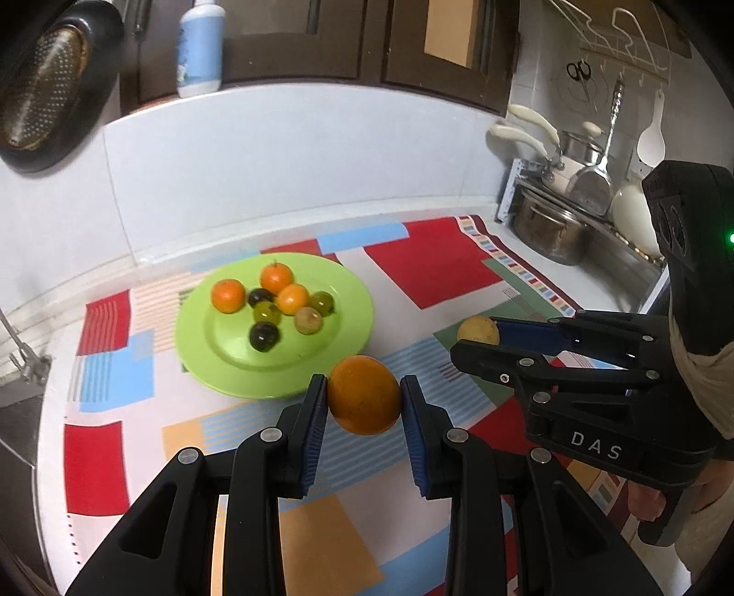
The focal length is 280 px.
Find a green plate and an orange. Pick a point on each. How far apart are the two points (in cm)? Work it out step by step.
Green plate: pixel (353, 294), depth ~ 32.1 cm
Orange: pixel (364, 394), depth ~ 10.5 cm
Difference in the image plane ~ 5.3 cm
Depth difference = 32.1 - 10.5 = 21.6 cm
Straight-line distance = sqrt(difference in the image plane**2 + depth difference**2) = sqrt(5.3**2 + 21.6**2) = 22.2 cm
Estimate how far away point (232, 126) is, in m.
0.26
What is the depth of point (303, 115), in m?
0.29
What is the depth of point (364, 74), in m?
0.33
